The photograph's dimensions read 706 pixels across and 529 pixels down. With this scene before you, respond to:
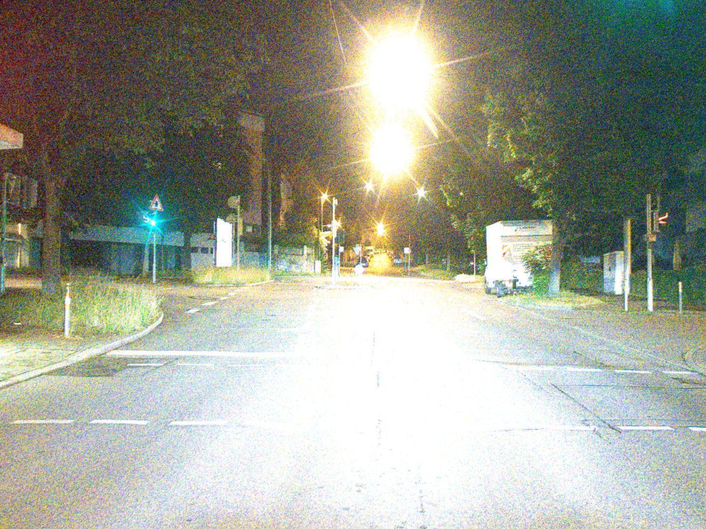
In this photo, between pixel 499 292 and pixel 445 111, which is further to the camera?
pixel 445 111

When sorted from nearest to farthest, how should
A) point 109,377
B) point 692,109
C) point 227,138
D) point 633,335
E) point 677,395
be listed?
point 677,395, point 109,377, point 633,335, point 692,109, point 227,138

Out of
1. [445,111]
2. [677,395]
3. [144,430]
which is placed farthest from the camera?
[445,111]

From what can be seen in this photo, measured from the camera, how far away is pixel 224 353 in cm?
1282

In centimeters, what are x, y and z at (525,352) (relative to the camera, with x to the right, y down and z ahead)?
(297, 144, 1346)

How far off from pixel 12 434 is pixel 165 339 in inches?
312

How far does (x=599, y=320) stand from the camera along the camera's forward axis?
792 inches

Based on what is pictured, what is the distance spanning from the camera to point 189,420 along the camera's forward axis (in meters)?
7.58

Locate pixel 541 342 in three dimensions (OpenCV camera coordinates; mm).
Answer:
(3685, 1456, 15247)

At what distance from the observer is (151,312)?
1721 cm

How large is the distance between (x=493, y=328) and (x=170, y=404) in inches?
422

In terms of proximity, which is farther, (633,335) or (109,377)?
(633,335)

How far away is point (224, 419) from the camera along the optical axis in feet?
25.0

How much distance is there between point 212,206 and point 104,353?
36543 mm

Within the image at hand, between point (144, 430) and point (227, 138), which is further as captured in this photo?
point (227, 138)

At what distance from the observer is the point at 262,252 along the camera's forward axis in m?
68.9

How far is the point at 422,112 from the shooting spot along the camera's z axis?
45252 mm

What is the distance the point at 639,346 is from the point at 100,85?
1283 centimetres

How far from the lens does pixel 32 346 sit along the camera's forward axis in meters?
12.7

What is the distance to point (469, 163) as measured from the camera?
4331 cm

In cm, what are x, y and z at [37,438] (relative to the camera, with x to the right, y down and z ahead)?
(-267, 141, 689)

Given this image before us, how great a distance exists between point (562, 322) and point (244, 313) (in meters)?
8.46

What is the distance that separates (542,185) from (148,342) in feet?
52.9
